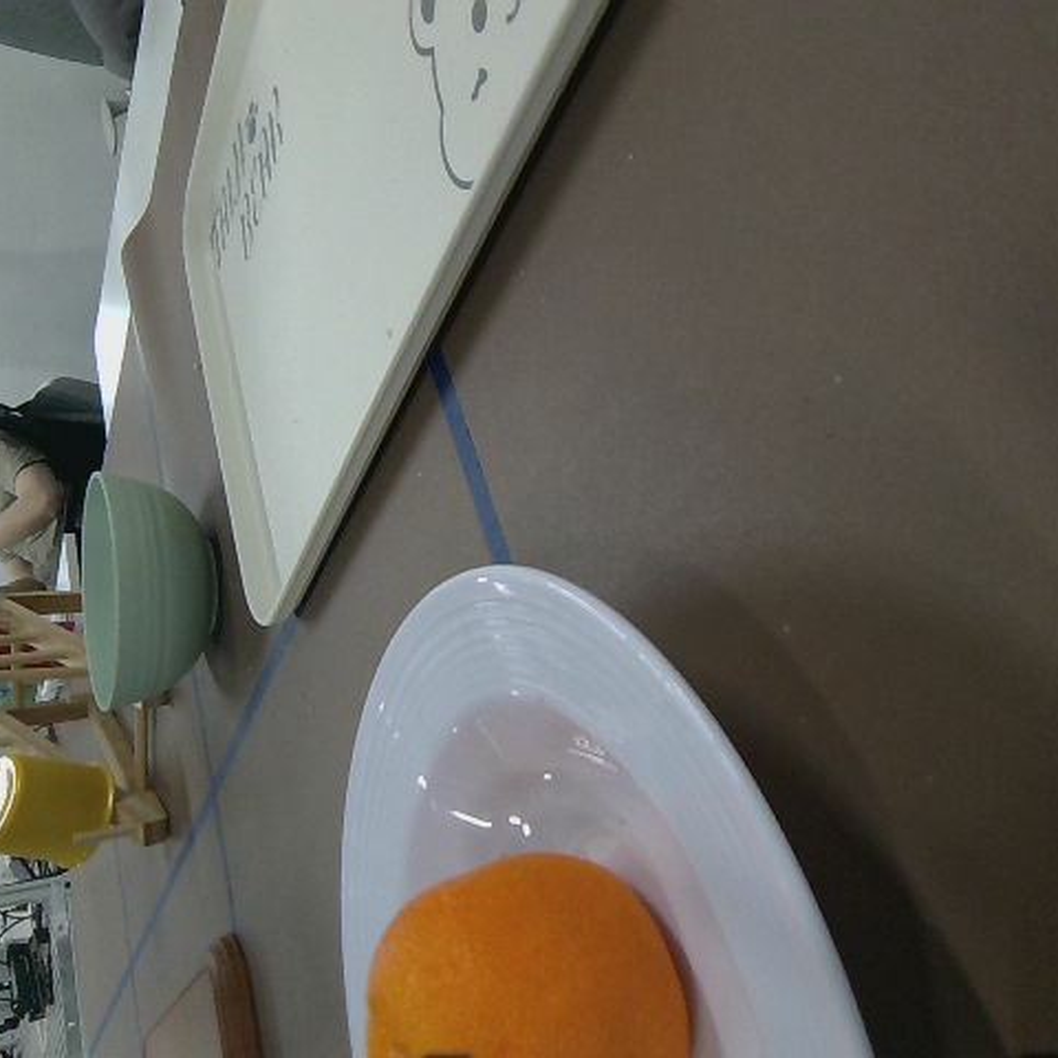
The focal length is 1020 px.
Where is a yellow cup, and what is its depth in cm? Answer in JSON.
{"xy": [36, 803], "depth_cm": 69.1}
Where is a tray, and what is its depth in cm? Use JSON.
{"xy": [369, 131], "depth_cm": 36.3}
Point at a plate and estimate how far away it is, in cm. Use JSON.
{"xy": [525, 721], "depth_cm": 23.6}
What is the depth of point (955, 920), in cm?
16.8
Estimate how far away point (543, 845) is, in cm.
25.4
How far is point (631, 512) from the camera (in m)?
0.241
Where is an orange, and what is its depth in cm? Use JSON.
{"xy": [530, 957], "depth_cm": 20.2}
